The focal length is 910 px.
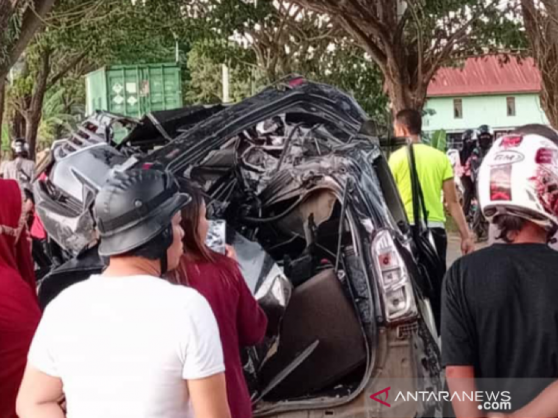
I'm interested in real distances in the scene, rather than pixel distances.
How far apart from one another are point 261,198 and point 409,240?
902 millimetres

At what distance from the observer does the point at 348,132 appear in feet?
18.7

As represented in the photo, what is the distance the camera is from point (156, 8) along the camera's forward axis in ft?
62.4

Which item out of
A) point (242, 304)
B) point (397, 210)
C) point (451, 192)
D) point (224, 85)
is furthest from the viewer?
point (224, 85)

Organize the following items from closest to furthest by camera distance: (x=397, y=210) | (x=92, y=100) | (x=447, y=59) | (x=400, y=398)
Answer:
(x=400, y=398) < (x=397, y=210) < (x=447, y=59) < (x=92, y=100)

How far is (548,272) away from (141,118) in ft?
14.3

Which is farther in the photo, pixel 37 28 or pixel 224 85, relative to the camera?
pixel 224 85

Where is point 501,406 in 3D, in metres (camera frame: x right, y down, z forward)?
(0.61, 0.54, 2.51)

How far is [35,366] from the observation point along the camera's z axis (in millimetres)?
2571

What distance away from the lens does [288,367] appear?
4.64m

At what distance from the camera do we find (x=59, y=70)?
34488 mm

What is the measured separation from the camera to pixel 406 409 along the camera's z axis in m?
4.36

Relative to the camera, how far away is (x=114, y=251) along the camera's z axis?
99.5 inches

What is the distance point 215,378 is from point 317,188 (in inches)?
106

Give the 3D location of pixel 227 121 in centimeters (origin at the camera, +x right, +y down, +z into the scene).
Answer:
(-29, -49, 509)

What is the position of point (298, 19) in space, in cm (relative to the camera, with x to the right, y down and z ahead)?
(52, -506, 2423)

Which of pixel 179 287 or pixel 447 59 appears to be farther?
pixel 447 59

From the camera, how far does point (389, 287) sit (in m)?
4.50

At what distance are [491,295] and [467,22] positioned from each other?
59.2 feet

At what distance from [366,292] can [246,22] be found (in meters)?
14.0

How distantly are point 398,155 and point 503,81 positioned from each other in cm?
5793

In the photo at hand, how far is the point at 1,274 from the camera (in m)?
4.86

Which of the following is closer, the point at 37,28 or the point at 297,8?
the point at 37,28
